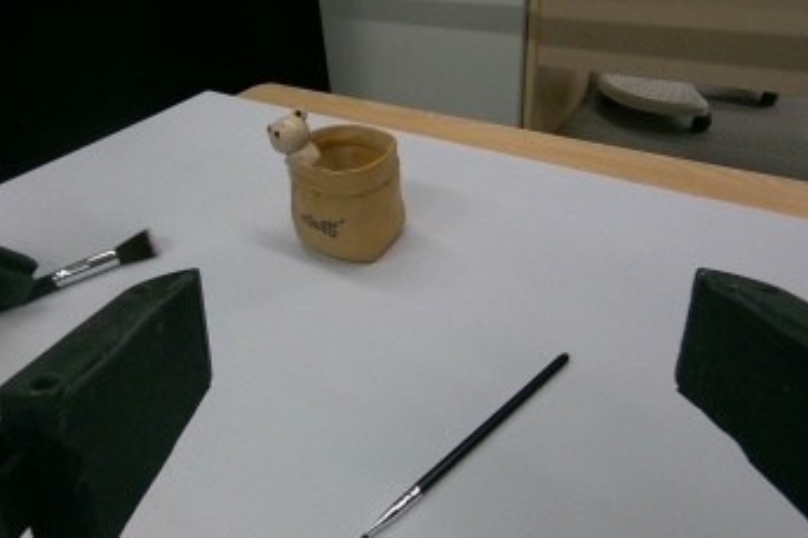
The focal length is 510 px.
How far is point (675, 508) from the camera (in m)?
0.220
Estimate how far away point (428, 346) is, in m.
0.306
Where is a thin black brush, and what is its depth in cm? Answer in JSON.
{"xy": [135, 250], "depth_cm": 39.6}
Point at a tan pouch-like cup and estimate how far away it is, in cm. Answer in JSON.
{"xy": [346, 198], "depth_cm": 33.8}
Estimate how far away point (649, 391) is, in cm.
26.7
